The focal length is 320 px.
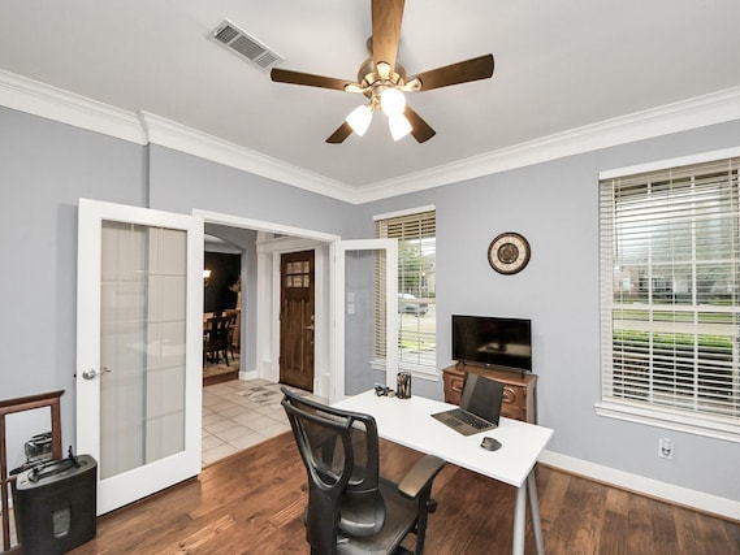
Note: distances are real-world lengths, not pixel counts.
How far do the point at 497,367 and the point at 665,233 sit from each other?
169cm

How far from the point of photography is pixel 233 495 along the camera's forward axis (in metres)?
2.49

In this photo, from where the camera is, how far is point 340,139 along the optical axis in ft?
7.28

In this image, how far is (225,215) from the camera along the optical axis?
10.0 ft

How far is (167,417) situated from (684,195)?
4341mm

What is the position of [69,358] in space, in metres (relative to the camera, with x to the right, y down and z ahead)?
(-2.11, 0.57, 2.39)

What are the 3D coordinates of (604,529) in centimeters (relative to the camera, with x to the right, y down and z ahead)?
(152, 163, 203)

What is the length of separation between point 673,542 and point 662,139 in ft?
8.97

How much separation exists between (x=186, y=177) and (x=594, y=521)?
4.02 m

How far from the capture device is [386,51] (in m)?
1.45

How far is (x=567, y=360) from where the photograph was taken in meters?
2.70

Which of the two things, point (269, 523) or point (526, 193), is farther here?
point (526, 193)

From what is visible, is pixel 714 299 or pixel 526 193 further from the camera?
pixel 526 193

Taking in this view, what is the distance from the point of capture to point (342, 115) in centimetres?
251

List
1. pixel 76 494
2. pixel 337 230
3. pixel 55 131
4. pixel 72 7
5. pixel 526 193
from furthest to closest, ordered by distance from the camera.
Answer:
pixel 337 230, pixel 526 193, pixel 55 131, pixel 76 494, pixel 72 7

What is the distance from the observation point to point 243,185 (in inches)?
127

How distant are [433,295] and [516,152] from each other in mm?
1667

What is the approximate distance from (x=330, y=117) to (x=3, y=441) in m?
2.94

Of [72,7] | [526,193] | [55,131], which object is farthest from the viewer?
[526,193]

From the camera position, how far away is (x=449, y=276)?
3.47m

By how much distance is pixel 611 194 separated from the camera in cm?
260

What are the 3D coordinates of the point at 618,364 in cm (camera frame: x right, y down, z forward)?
(202, 70, 254)
